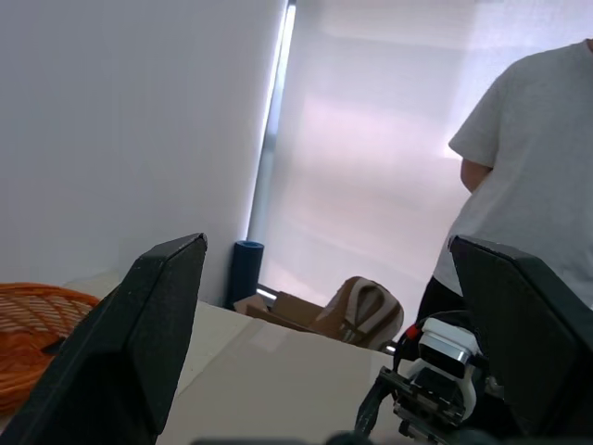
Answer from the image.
Prompt: Is the spot at (x=240, y=321) in excess of 200 centimeters from the lens?
Response: No

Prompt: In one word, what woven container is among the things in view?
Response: Basket

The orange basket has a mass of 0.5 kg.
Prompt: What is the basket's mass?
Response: The basket's mass is 0.5 kg.

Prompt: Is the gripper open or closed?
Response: Wide open

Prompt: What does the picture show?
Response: An open black gripper is over a pale table with an orange basket on the left, while a person in a light T-shirt stands on the right near a covered window.

